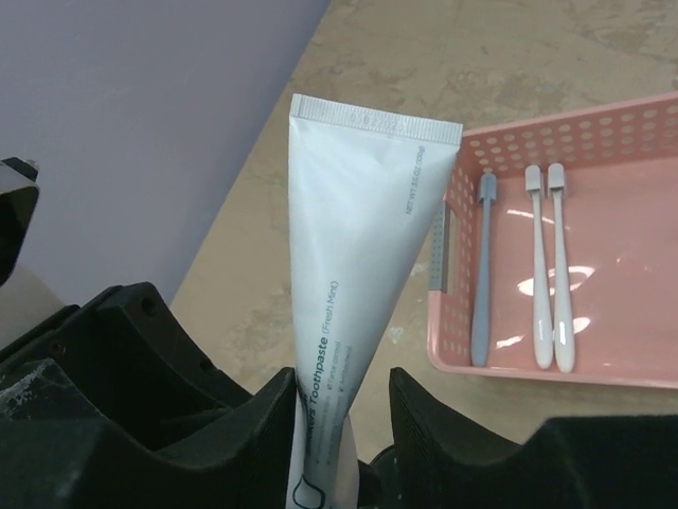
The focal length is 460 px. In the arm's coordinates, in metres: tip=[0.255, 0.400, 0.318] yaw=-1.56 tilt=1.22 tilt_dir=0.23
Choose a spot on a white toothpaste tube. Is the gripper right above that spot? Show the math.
White toothpaste tube: pixel (371, 158)
Going straight down, the gripper lands at: (343, 373)
Offset right in the image ~ 0.032 m
Offset up in the image ~ 0.047 m
Image right, in the arm's axes = (cos(yaw), sin(yaw)) = (cos(-1.56), sin(-1.56)) = (0.011, -1.000)
Image up, in the arm's axes = (-sin(yaw), cos(yaw)) = (1.000, 0.011)
Move = offset right * image right + offset up * image up = 0.032 * (0.011, -1.000) + 0.047 * (1.000, 0.011) = (0.047, -0.031) m
Goal = tip + move = (0.255, 0.400) + (0.047, -0.031) = (0.302, 0.369) m
Distance to move = sqrt(0.047**2 + (-0.031)**2) = 0.056 m
Lined up (within 0.02 m)? 0.056 >= 0.02, so no
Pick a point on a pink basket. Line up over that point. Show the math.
Pink basket: pixel (674, 158)
Going straight down, the gripper lands at: (343, 373)
Offset right in the image ~ 0.159 m
Offset up in the image ~ 0.210 m
Image right, in the arm's axes = (cos(yaw), sin(yaw)) = (cos(-1.56), sin(-1.56)) = (0.011, -1.000)
Image up, in the arm's axes = (-sin(yaw), cos(yaw)) = (1.000, 0.011)
Move = offset right * image right + offset up * image up = 0.159 * (0.011, -1.000) + 0.210 * (1.000, 0.011) = (0.212, -0.157) m
Goal = tip + move = (0.255, 0.400) + (0.212, -0.157) = (0.467, 0.243) m
Distance to move = sqrt(0.212**2 + (-0.157)**2) = 0.264 m
Lined up already (within 0.02 m)? 0.264 >= 0.02, so no
